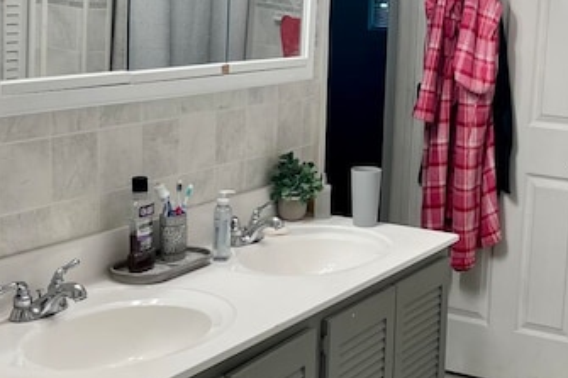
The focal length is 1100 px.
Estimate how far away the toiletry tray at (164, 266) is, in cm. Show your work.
Edge pixels: (112, 280), (211, 256)
Physical size: about 24.3 cm
Size in the image = sqrt((211 - 112)^2 + (280 - 256)^2) = 102 px
Distance = focal length * physical size / size in the image = 1100 * 24.3 / 102 = 262.1 cm
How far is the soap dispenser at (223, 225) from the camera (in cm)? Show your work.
Edge pixels: (224, 190), (221, 260)
Physical size: about 18.0 cm
Size in the image = sqrt((224 - 221)^2 + (260 - 190)^2) = 70 px
Distance = focal length * physical size / size in the image = 1100 * 18.0 / 70 = 282.9 cm
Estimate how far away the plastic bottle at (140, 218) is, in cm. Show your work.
Edge pixels: (144, 175), (140, 272)
Physical size: about 23.0 cm
Size in the image = sqrt((144 - 140)^2 + (272 - 175)^2) = 97 px
Distance = focal length * physical size / size in the image = 1100 * 23.0 / 97 = 260.8 cm
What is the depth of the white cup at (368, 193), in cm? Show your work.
Edge pixels: (366, 165), (366, 227)
Physical size: about 18.2 cm
Size in the image = 227 - 165 = 62 px
Distance = focal length * physical size / size in the image = 1100 * 18.2 / 62 = 322.9 cm
